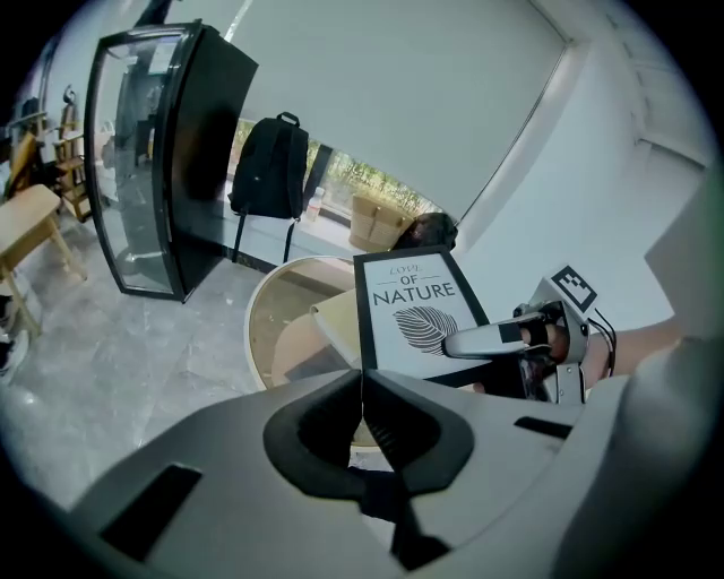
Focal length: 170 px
- Determine whether the leaf drawing at (425, 327) is positioned at a distance of less than 50 centimeters from the camera. Reply YES or NO.
- YES.
- How far does the spot at pixel (230, 316) lie from the point of view of this shot?
- About 77.6 centimeters.
- Please tell me the depth of the spot at pixel (388, 165) as seen from the camera.
- About 84.2 centimeters.
- How much distance lies between the leaf drawing at (425, 327) and the spot at pixel (437, 210), point to point?
- About 113.4 centimeters.
- Which is the far one, the spot at pixel (333, 319) or the spot at pixel (439, 156)?
- The spot at pixel (439, 156).
